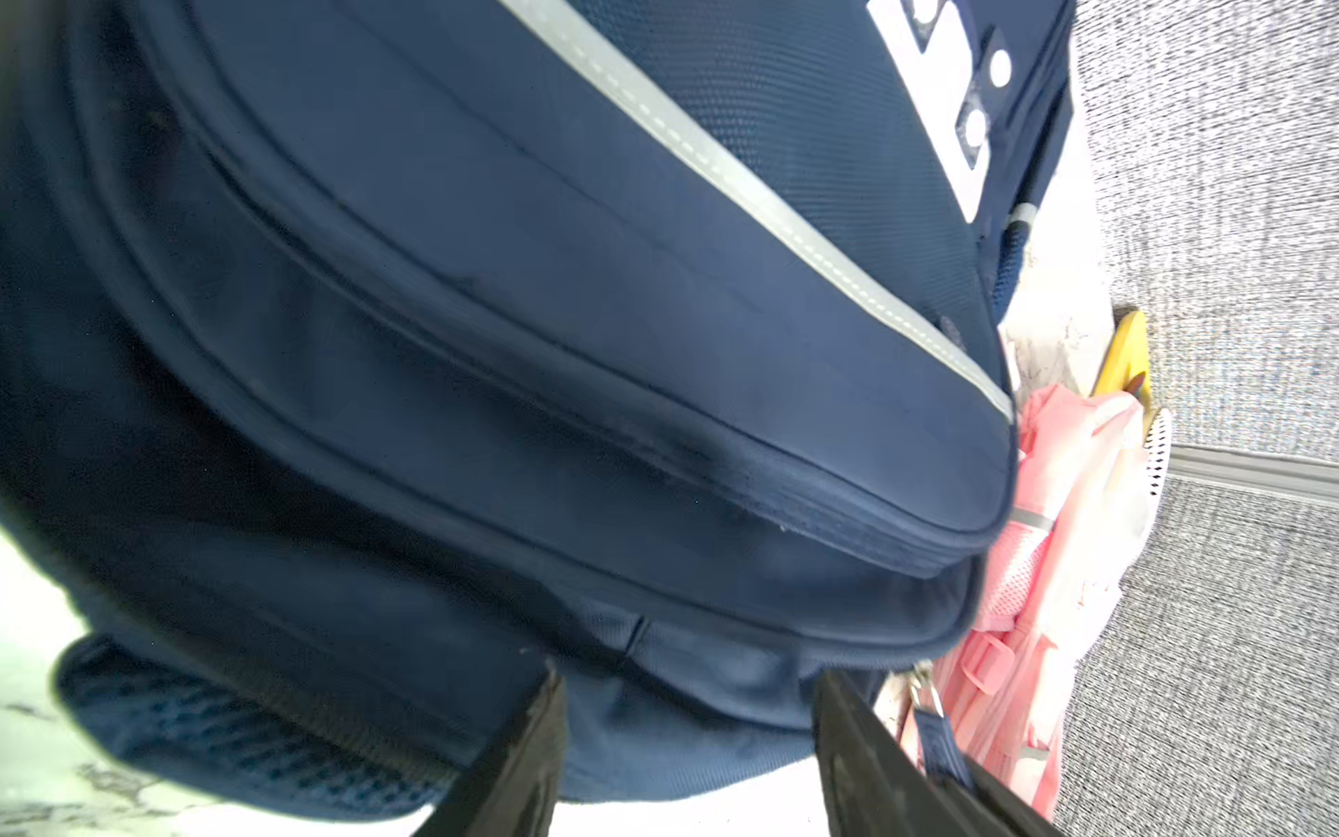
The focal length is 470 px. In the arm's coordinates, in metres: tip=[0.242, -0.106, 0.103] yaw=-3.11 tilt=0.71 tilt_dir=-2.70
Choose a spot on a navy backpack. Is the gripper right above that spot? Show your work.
Navy backpack: pixel (699, 411)
Going straight down, the gripper lands at: (626, 635)
Gap right in the image ≈ 0.008 m
Gap up in the image ≈ 0.052 m
Image right, in the arm's axes = (cos(yaw), sin(yaw)) = (cos(-3.11), sin(-3.11)) = (-1.000, -0.032)
Image up, in the arm's axes = (-sin(yaw), cos(yaw)) = (0.032, -1.000)
Move = gap right × image right + gap up × image up = 0.008 × (-1.000, -0.032) + 0.052 × (0.032, -1.000) = (-0.006, -0.052) m
Goal = tip + move = (0.242, -0.106) + (-0.006, -0.052) = (0.236, -0.158) m
Length of the move = √((-0.006)² + (-0.052)²) = 0.052 m
Lined up (within 0.02 m)? 0.052 ≥ 0.02, so no
